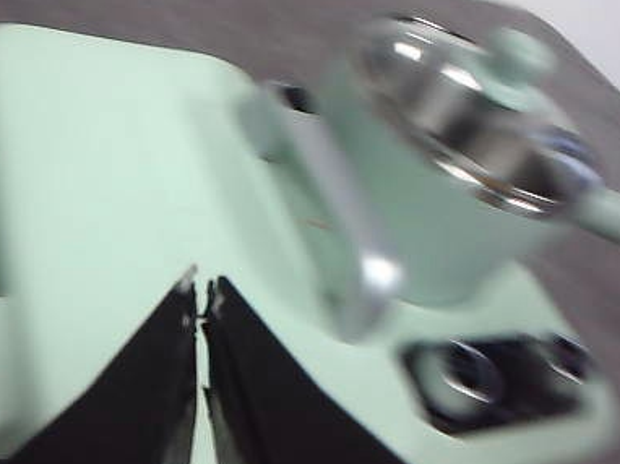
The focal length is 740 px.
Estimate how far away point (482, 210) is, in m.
0.36
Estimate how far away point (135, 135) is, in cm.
35.8
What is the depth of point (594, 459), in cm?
45.4
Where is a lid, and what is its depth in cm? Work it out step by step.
Position in the image: (466, 101)
Edge pixels: (389, 18), (587, 189)
Span in pixels = sqrt((587 - 389)^2 + (189 - 18)^2) = 262 px
Real span: about 14.5 cm
Distance from the camera = focal length * real span / span in pixels = 740 * 14.5 / 262 = 41.0 cm
